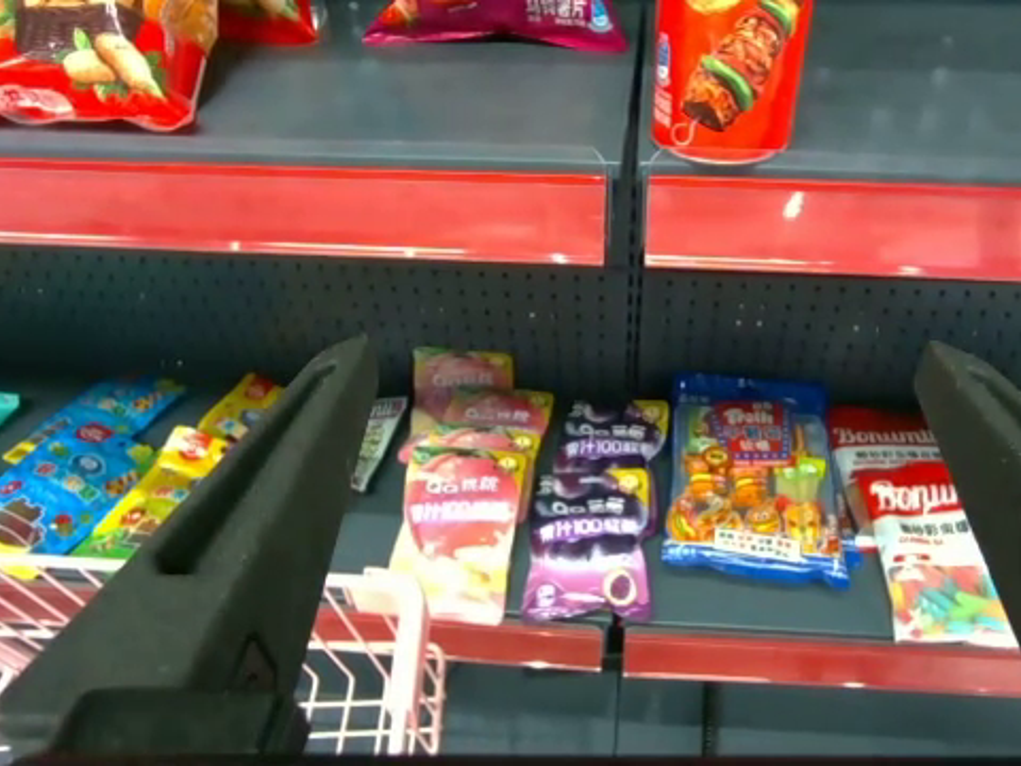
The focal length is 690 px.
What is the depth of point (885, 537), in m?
0.616
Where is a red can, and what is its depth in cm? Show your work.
Pixel: (730, 41)
Opposite edges: (656, 81), (798, 81)
Span in the image = 798 - 656 = 142 px
Actual span ≈ 6.1 cm
Distance from the camera = focal length × actual span / span in the image = 690 × 6.1 / 142 = 29.6 cm
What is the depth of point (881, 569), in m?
0.618
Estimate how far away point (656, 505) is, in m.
0.657
